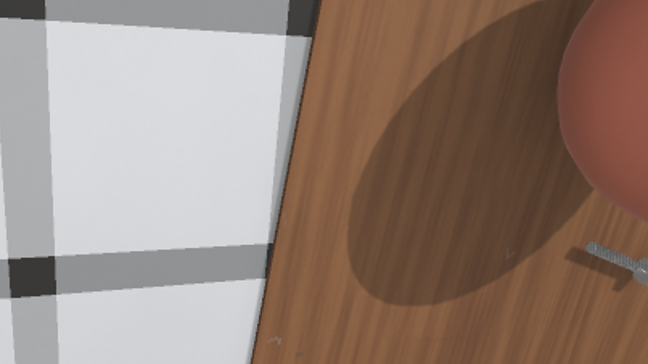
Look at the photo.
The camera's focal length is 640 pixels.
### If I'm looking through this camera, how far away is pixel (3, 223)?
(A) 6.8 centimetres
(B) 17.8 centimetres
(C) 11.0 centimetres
(C)

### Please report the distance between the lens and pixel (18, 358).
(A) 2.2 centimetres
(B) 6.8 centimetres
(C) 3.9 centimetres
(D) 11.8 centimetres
(D)

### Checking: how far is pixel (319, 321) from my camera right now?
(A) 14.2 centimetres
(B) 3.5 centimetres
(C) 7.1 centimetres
(A)

